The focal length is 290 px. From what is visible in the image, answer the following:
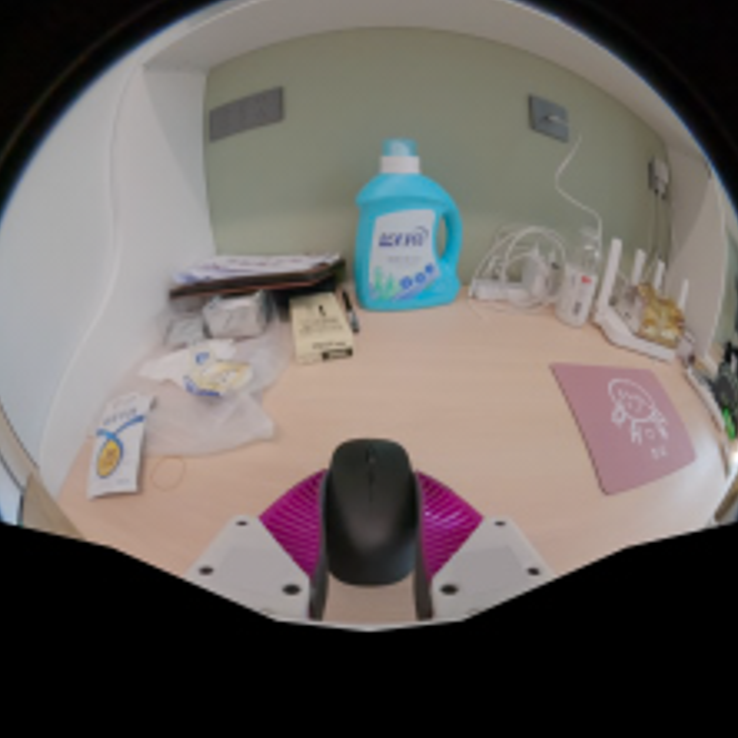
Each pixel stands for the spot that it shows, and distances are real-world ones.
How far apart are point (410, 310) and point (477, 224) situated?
0.733 ft

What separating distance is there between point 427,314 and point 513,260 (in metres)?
0.23

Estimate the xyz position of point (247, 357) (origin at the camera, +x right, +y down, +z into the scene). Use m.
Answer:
(-0.145, -0.014, 0.328)

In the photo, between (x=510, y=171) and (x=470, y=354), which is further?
(x=510, y=171)

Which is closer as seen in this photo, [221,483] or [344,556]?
[344,556]

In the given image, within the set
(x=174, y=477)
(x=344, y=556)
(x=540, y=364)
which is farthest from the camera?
(x=540, y=364)

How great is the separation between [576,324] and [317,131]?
1.944 feet

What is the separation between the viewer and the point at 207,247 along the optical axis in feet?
1.70

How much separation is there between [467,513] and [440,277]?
1.334ft

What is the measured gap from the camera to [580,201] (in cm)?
39.2

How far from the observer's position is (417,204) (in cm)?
36.5

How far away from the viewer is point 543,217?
1.435 ft

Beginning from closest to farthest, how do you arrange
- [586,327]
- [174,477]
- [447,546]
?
[447,546] < [174,477] < [586,327]

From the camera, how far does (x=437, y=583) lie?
65 millimetres

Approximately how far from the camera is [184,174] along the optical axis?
379 millimetres

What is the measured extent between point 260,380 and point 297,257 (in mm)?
298

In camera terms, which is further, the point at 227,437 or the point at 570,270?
the point at 570,270

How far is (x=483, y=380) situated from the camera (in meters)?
0.33

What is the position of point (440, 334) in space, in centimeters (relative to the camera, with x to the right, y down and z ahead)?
(10.3, -5.1, 41.1)

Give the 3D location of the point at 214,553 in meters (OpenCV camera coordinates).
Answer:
(-0.051, 0.061, 0.071)

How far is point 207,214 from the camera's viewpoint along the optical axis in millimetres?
491

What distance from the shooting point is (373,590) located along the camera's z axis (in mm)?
157

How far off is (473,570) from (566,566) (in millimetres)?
174
